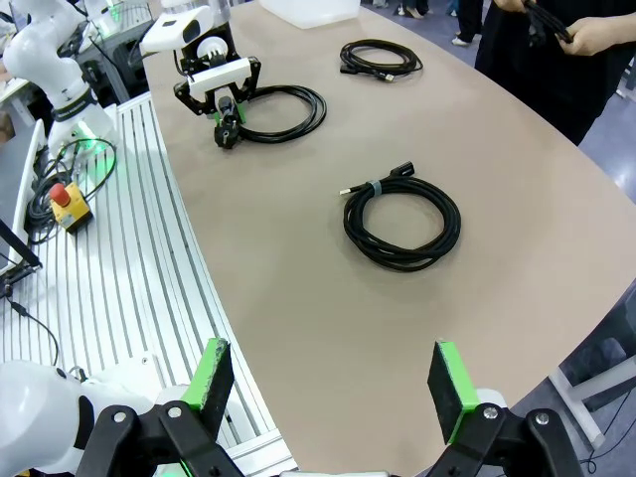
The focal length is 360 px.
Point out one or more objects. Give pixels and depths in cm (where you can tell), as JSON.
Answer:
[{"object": "tub", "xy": [308, 11], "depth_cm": 71.1}, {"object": "plug cable", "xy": [288, 107]}]

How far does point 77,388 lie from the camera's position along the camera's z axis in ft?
0.964

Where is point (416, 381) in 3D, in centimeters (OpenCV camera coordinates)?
(9.4, 12.8, 31.8)

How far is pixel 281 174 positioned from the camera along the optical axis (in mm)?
482

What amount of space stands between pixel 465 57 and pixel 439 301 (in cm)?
275.9

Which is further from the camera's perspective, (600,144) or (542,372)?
(600,144)

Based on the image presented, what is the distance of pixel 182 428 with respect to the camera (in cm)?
8.2

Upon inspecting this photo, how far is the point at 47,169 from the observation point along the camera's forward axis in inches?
30.82

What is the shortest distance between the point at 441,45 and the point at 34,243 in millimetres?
3012

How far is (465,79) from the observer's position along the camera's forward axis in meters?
0.591

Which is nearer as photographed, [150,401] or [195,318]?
[150,401]

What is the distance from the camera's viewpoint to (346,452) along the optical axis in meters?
0.287

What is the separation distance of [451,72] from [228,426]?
0.721 m

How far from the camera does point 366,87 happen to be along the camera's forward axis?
0.585 m

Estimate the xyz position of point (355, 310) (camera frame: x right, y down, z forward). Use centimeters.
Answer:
(3.7, 6.6, 36.5)

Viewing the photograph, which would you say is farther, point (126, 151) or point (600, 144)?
point (600, 144)

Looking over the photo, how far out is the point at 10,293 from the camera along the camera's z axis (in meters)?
0.576

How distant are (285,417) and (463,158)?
1.332 feet
